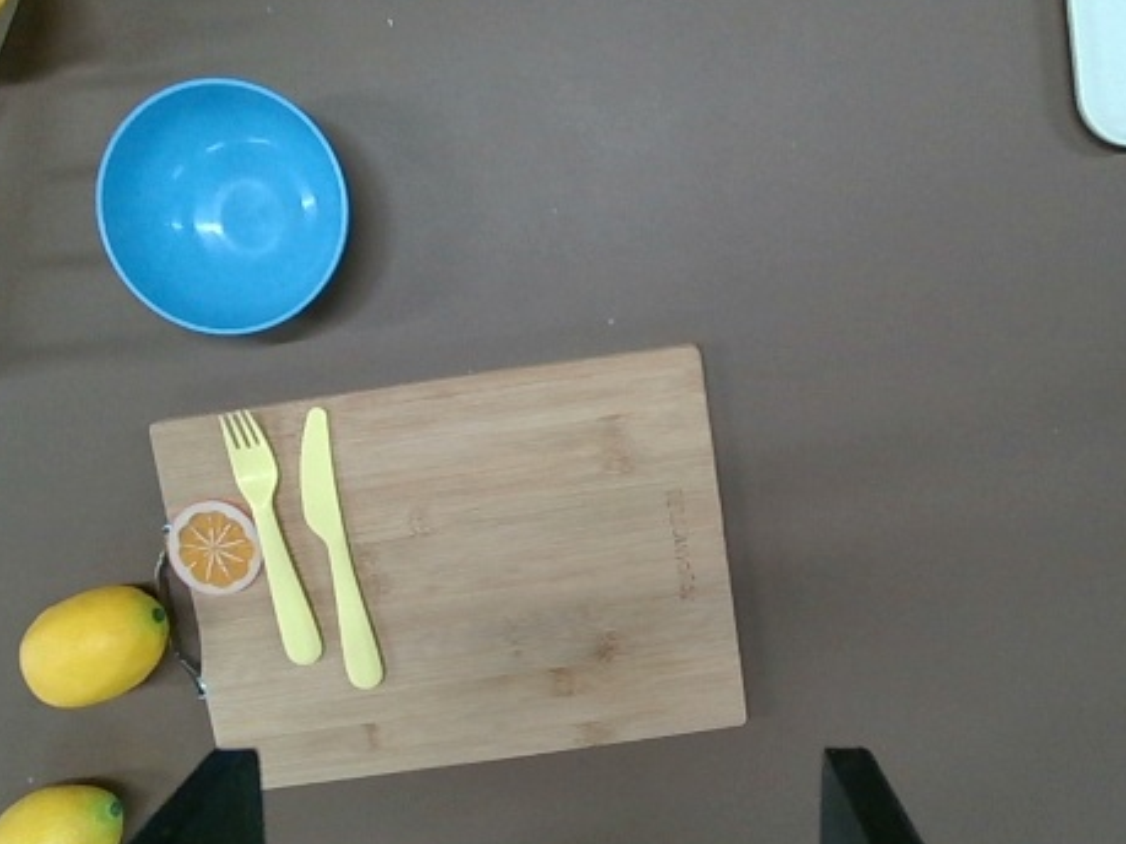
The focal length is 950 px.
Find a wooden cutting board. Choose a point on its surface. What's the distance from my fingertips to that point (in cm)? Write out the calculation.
Where the fingertips would meet: at (544, 770), depth ~ 16.4 cm
Wooden cutting board: at (533, 509), depth ~ 56.7 cm
Forward = object depth - fingertip depth = 56.7 - 16.4 = 40.3 cm
Right of the fingertips ~ -3.1 cm
Down from the fingertips ~ -0.4 cm
Distance = sqrt(forward**2 + right**2 + down**2) = sqrt(40.3**2 + (-3.1)**2 + (-0.4)**2) = 40.4 cm
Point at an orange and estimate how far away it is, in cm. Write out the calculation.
Position in the image: (212, 545)
Opposite edges: (198, 502), (228, 593)
Span in pixels = sqrt((228 - 198)**2 + (593 - 502)**2) = 96 px
Actual span ~ 5.8 cm
Depth = focal length * actual span / span in pixels = 950 * 5.8 / 96 = 57.4 cm
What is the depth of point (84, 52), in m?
0.546
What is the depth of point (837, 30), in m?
0.545
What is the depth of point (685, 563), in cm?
57.1
